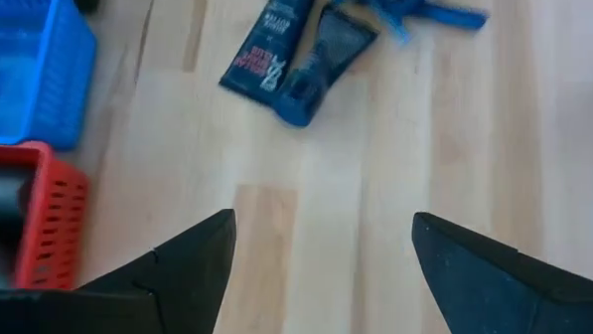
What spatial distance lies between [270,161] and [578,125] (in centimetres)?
25.0

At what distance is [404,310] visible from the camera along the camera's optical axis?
0.772 feet

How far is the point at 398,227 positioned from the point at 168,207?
0.586ft

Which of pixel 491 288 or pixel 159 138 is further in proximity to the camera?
pixel 159 138

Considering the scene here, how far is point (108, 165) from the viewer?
0.835 ft

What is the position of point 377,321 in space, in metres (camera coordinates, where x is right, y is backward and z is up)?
(0.059, -0.234, -0.113)

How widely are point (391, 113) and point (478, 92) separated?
7.5 centimetres

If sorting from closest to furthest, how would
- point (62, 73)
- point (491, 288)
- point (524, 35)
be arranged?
1. point (491, 288)
2. point (62, 73)
3. point (524, 35)

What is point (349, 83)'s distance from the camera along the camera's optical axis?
270 mm

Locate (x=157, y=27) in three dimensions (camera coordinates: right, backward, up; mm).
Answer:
(-122, -279, 122)

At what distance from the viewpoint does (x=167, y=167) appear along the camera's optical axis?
0.836 feet

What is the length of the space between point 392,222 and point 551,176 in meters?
0.13

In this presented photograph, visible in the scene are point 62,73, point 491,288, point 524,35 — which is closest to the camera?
point 491,288

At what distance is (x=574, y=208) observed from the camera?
24.8 centimetres

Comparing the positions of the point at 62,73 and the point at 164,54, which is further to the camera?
the point at 164,54

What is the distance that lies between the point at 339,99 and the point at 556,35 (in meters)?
0.19

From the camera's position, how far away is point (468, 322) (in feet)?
0.26

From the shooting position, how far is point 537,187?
0.827ft

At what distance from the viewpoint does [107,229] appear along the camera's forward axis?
24.5 cm

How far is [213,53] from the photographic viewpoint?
0.27m

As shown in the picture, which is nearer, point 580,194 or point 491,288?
point 491,288

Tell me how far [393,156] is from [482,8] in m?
0.15

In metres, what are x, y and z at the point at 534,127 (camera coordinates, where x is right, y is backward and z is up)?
(0.195, -0.261, 0.032)
